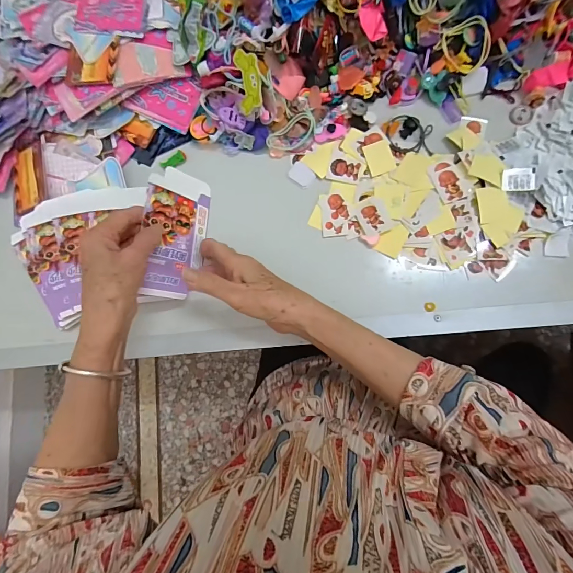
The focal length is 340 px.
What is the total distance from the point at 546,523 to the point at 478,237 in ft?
0.858

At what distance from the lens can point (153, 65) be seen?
417 millimetres

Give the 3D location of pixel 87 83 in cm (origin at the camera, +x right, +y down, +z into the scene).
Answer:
(-24.4, -24.8, 41.5)

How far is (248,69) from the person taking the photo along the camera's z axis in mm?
391

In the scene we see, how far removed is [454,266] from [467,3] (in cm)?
29.4

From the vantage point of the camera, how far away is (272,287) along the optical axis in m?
0.318

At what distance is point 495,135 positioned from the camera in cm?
39.5

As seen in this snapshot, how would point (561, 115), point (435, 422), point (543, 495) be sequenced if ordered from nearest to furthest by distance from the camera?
point (543, 495) < point (435, 422) < point (561, 115)

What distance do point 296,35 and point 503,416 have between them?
16.75 inches

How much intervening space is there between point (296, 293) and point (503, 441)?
20.2 cm

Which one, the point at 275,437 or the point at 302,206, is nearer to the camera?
the point at 275,437

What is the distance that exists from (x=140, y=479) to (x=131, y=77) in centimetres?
105.7

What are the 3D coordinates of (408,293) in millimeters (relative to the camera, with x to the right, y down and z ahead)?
(137, 8, 384)

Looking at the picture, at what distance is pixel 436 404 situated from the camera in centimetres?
28.3

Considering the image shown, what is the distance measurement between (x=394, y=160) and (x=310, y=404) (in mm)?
304

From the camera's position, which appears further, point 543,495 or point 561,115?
point 561,115

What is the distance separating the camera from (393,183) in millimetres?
397

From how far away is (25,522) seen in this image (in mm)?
272

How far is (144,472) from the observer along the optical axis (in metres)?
1.026

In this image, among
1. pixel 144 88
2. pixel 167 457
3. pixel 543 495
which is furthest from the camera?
pixel 167 457

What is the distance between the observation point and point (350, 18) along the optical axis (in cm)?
39.5

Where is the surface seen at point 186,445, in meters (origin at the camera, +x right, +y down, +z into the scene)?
(-0.295, 0.471, 1.024)

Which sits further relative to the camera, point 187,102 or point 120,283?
point 187,102
